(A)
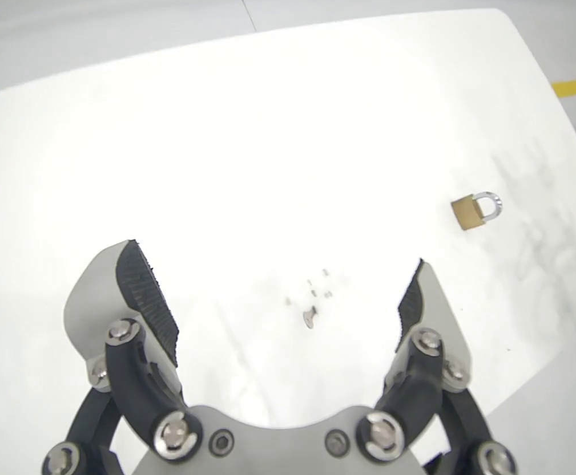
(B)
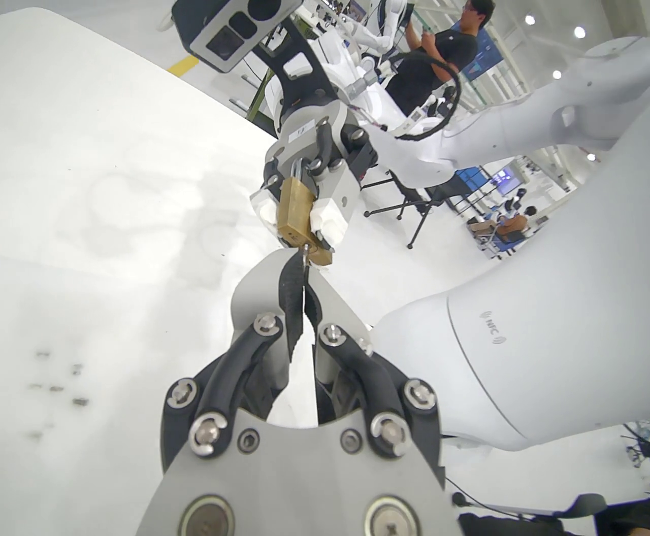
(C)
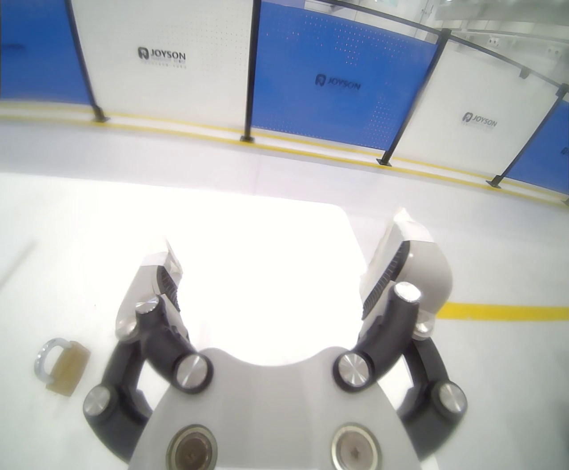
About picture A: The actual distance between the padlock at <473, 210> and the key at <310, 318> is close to 26.1 cm.
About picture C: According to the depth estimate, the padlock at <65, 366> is 18.6 cm from the camera.
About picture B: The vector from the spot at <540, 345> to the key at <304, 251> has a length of 26.8 cm.
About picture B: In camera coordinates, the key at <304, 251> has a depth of 12.8 cm.
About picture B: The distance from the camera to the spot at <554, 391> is 21.7 cm.
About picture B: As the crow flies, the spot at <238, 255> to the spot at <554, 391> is 38.5 cm.
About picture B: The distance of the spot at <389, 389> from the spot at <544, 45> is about 650.7 cm.
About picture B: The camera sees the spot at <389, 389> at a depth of 6.9 cm.
